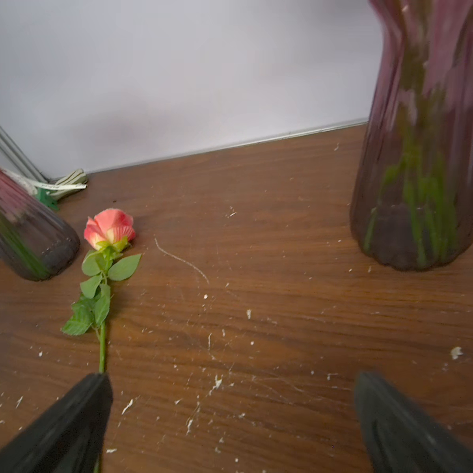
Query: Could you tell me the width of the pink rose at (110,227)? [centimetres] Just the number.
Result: 5.1
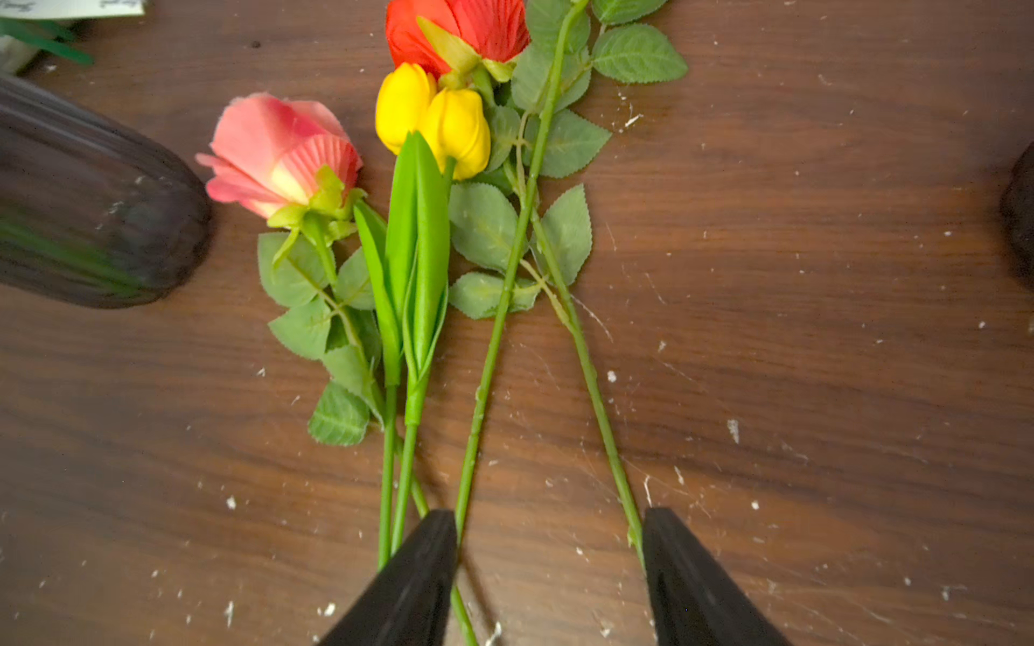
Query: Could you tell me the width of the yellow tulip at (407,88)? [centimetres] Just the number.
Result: 2.8
